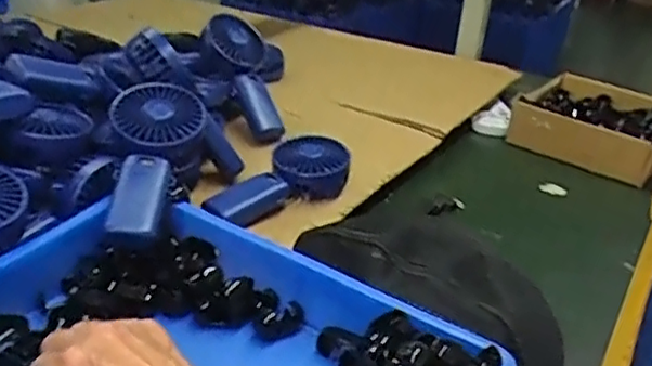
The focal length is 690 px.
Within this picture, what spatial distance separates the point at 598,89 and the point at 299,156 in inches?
22.52

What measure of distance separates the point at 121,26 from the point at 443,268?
113.1cm

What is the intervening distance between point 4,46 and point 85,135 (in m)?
0.296

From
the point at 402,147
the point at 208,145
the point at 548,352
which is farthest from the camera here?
the point at 402,147

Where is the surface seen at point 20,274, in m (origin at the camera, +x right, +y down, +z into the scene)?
(-0.236, 0.071, 0.535)

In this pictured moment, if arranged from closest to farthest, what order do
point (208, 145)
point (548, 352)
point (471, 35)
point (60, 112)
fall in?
point (548, 352)
point (60, 112)
point (208, 145)
point (471, 35)

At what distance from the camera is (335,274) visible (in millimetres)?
565

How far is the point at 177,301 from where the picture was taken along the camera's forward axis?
0.570 meters

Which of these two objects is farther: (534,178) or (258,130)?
(534,178)

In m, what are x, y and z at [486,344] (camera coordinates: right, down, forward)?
(0.120, 0.121, 0.517)

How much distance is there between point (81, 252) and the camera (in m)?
0.588

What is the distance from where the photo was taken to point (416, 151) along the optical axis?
946mm

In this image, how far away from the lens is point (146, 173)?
1.994ft

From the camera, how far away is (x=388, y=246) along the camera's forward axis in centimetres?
60.1

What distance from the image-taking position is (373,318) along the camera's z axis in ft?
1.816

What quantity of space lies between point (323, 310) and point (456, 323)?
0.361ft

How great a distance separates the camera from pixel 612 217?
1000mm

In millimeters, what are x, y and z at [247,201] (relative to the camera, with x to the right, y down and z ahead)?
(-82, 20, 727)

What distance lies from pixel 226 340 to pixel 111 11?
1.122m

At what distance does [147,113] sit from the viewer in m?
0.654

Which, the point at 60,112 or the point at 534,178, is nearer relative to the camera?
the point at 60,112

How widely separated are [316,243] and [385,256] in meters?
0.068
